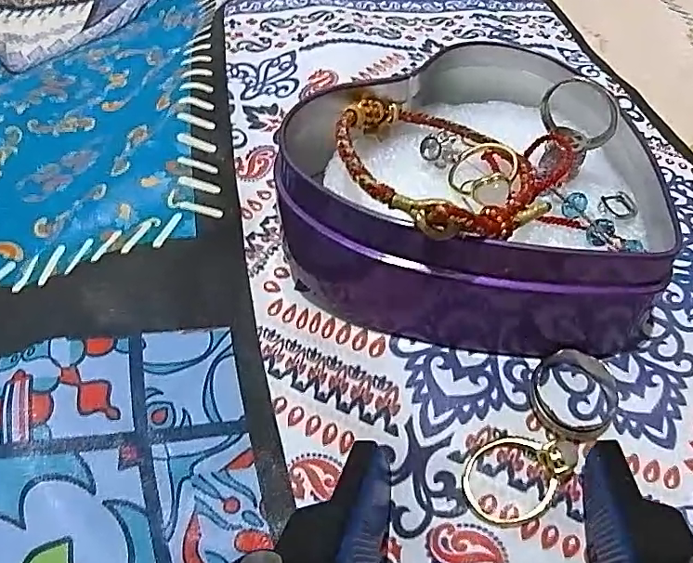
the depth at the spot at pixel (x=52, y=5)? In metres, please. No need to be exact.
0.41 m

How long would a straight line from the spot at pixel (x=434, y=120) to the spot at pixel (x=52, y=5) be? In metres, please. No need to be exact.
0.43 m

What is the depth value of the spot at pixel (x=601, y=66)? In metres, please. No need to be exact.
0.23 m

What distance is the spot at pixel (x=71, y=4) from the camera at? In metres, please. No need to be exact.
0.41 m

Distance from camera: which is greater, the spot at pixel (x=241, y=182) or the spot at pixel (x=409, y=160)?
the spot at pixel (x=241, y=182)

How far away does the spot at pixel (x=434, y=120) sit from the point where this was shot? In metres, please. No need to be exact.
0.16 m

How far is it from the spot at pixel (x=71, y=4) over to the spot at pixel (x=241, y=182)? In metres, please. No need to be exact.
0.37 m

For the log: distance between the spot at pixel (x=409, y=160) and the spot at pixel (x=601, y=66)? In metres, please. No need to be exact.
0.15 m

